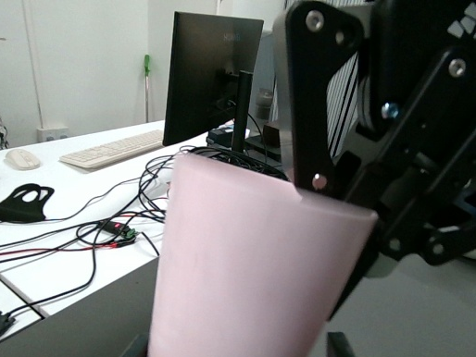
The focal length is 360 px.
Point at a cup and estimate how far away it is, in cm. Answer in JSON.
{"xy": [259, 253], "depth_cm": 9.6}
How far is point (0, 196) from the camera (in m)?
0.869
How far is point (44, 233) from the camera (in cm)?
78.1
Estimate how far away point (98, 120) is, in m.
2.411
